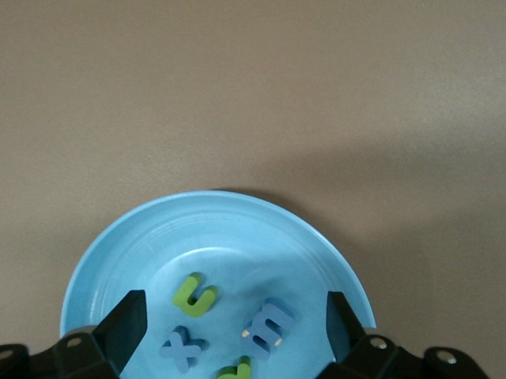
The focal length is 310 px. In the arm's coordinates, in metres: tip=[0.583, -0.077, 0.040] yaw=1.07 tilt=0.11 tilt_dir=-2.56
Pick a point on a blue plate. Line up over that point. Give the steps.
Blue plate: pixel (251, 249)
Going straight down, the gripper lands at: (246, 283)
Gap right in the image ≈ 0.004 m
Gap up in the image ≈ 0.024 m
Image right, in the arm's axes = (cos(yaw), sin(yaw)) = (cos(1.07), sin(1.07)) = (0.480, 0.877)
Image up, in the arm's axes = (-sin(yaw), cos(yaw)) = (-0.877, 0.480)
Move = gap right × image right + gap up × image up = 0.004 × (0.480, 0.877) + 0.024 × (-0.877, 0.480) = (-0.019, 0.015) m
New position = tip + move = (0.583, -0.077) + (-0.019, 0.015) = (0.564, -0.062) m
Length of the move = √((-0.019)² + 0.015²) = 0.024 m
Lined up before moving (within 0.02 m)? 0.024 ≥ 0.02, so no
